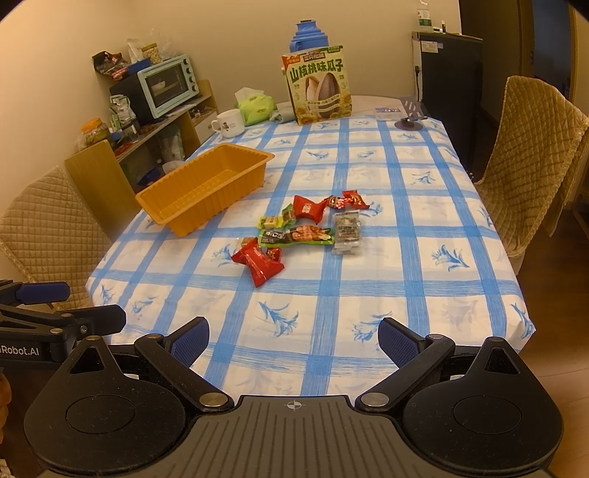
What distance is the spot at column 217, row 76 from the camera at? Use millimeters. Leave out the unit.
1383
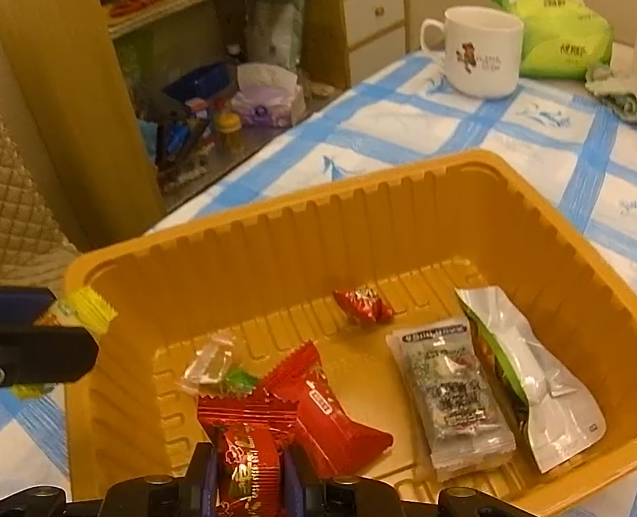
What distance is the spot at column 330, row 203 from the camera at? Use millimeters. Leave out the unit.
297
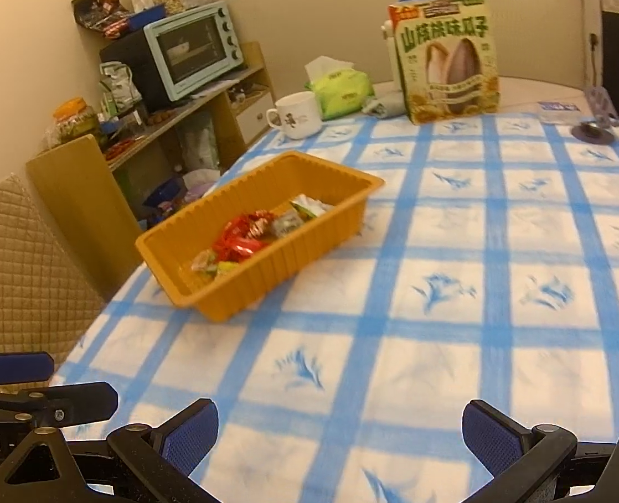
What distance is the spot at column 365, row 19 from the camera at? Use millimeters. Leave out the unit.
1316
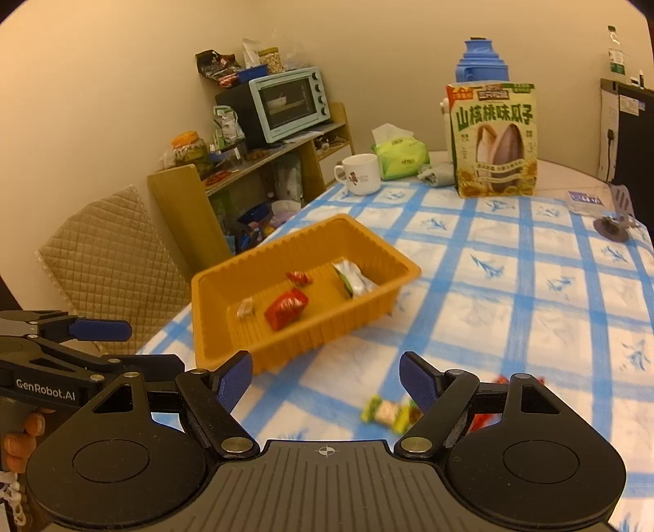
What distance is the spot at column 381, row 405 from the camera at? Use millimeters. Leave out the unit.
276
